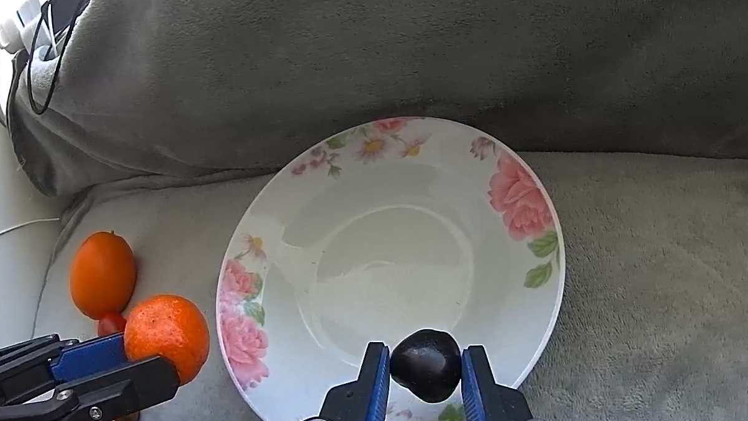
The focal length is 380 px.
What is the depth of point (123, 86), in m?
0.168
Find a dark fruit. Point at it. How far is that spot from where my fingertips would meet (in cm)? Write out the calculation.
Where the fingertips would meet: at (424, 365), depth ≈ 12.9 cm
Dark fruit: at (426, 359), depth ≈ 11.6 cm
Ahead = object depth - fingertip depth = 11.6 - 12.9 = -1.3 cm
Right of the fingertips ≈ 0.1 cm
Down from the fingertips ≈ -0.6 cm
Distance = sqrt(ahead^2 + right^2 + down^2) = sqrt((-1.3)^2 + 0.1^2 + (-0.6)^2) = 1.4 cm
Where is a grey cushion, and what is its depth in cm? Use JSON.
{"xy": [713, 333], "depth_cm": 14.3}
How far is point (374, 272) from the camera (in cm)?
20.4
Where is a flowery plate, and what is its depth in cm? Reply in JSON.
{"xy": [406, 224], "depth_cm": 21.0}
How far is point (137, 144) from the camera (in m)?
0.250
